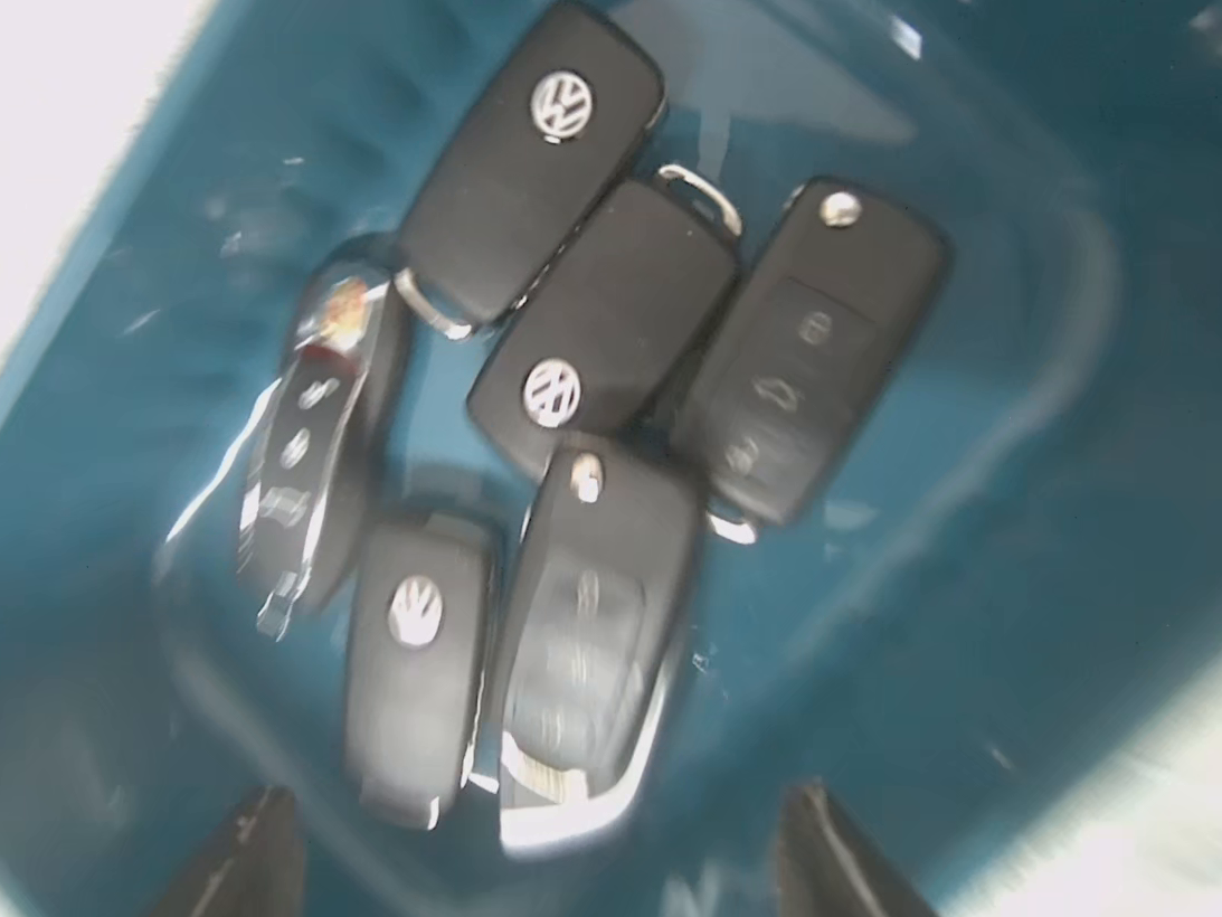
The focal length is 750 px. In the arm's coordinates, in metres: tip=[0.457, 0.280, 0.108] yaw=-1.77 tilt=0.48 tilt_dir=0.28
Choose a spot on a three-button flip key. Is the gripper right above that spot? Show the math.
Three-button flip key: pixel (551, 134)
Spot straight below the gripper: (604, 643)
Offset right in the image: about -0.014 m
Offset up in the image: about 0.097 m
Image right, in the arm's axes = (cos(yaw), sin(yaw)) = (cos(-1.77), sin(-1.77)) = (-0.198, -0.980)
Image up, in the arm's axes = (-sin(yaw), cos(yaw)) = (0.980, -0.198)
Move = offset right * image right + offset up * image up = -0.014 * (-0.198, -0.980) + 0.097 * (0.980, -0.198) = (0.098, -0.005) m
Goal = tip + move = (0.457, 0.280) + (0.098, -0.005) = (0.555, 0.275) m
Distance to move = sqrt(0.098^2 + (-0.005)^2) = 0.098 m
Lined up (within 0.02 m)? 0.098 >= 0.02, so no
